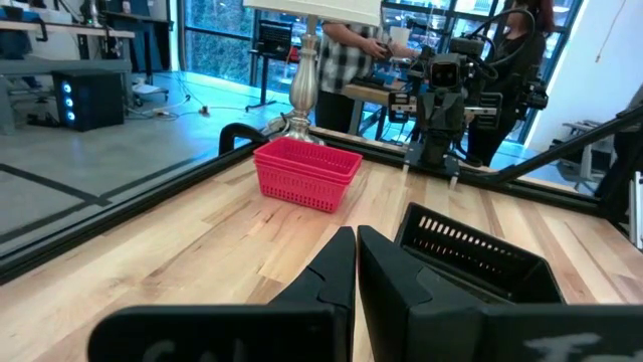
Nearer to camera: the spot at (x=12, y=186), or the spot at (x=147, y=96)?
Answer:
The spot at (x=12, y=186)
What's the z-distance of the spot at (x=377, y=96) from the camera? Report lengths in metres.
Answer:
2.16 metres
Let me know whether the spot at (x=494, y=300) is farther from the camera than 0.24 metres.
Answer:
Yes
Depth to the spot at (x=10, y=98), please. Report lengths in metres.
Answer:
2.94 metres
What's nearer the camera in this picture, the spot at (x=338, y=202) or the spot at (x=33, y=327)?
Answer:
The spot at (x=33, y=327)
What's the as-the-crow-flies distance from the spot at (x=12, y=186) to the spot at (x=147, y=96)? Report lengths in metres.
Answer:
2.39 metres
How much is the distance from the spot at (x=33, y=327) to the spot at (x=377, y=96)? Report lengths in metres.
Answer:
2.10 metres
